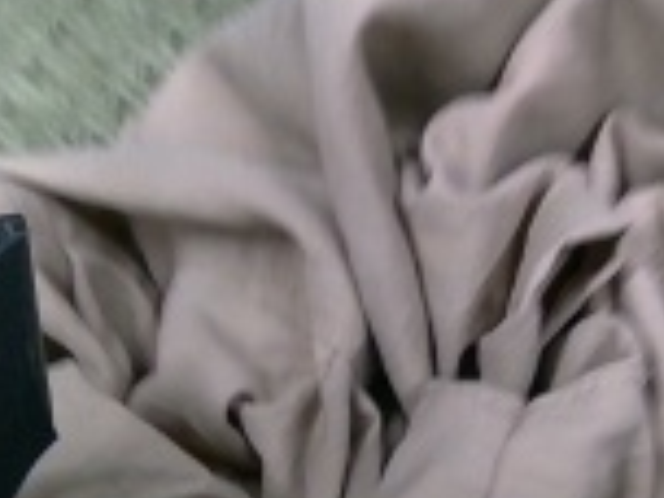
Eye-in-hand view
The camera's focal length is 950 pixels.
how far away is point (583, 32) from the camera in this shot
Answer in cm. Looks like 12.9 centimeters.
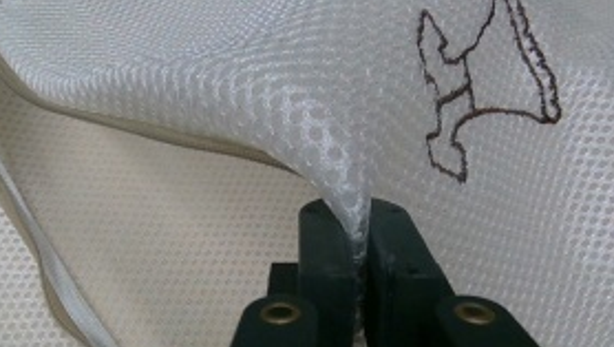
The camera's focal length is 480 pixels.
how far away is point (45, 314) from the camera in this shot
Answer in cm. Looks like 18.2 centimeters.
